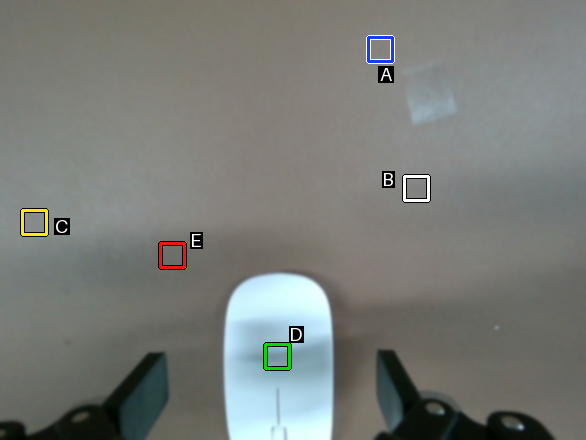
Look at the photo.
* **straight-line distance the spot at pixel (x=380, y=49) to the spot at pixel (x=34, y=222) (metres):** 0.217
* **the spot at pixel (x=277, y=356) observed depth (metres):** 0.198
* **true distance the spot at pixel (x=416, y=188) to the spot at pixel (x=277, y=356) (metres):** 0.121
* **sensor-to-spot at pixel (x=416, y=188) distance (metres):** 0.194
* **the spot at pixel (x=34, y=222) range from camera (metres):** 0.204
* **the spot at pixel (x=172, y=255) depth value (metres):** 0.203
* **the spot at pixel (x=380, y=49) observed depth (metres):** 0.187
